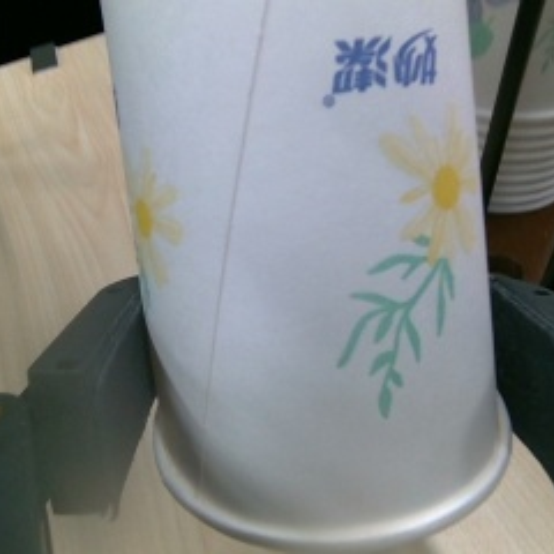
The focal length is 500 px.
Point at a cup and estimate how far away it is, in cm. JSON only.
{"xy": [308, 252], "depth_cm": 5.5}
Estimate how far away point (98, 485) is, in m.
0.061
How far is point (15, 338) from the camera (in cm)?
21.2
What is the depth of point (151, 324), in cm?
7.0
